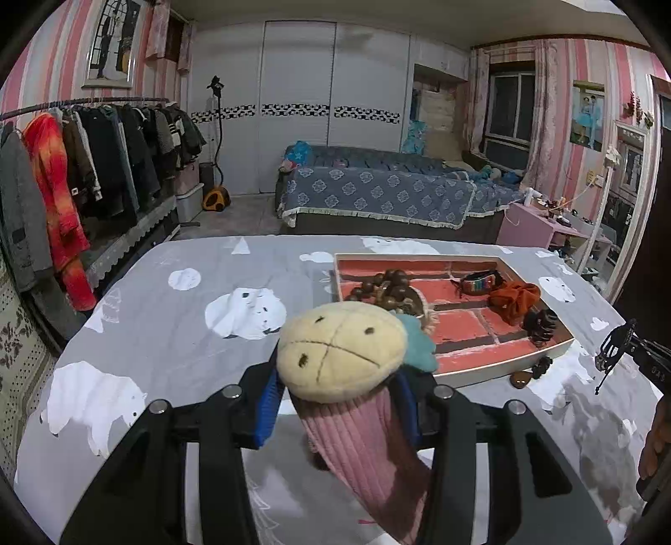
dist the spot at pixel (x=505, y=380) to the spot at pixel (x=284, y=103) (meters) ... 3.54
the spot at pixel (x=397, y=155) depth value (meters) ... 3.08
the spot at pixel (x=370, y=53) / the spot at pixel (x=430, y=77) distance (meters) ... 1.02
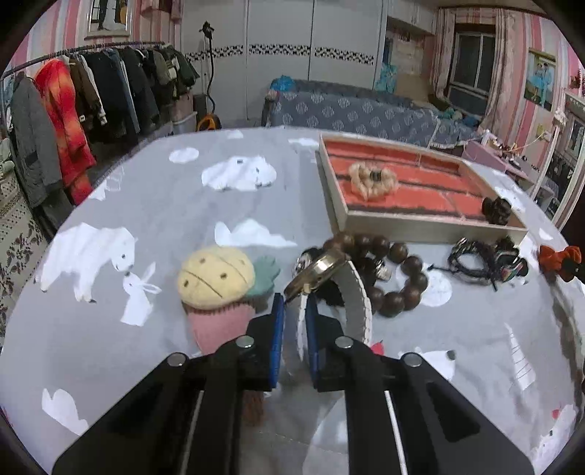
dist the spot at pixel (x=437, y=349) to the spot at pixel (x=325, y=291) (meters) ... 0.11
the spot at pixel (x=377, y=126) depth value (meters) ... 1.40
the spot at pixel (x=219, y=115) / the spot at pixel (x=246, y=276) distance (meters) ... 3.62
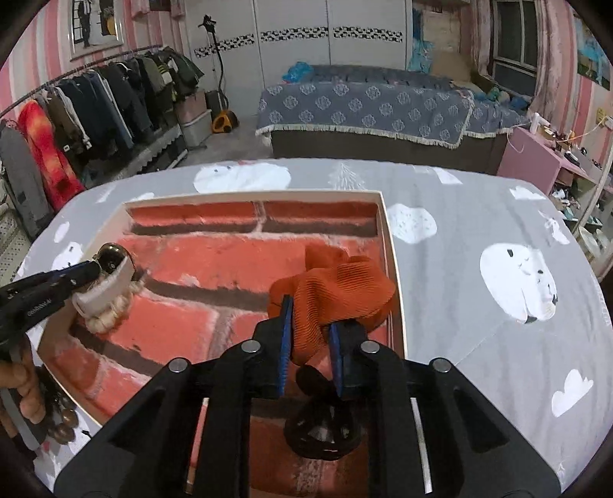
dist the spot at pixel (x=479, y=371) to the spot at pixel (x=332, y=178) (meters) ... 0.26
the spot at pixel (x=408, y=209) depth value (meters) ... 0.23
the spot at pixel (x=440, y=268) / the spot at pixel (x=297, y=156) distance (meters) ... 1.35
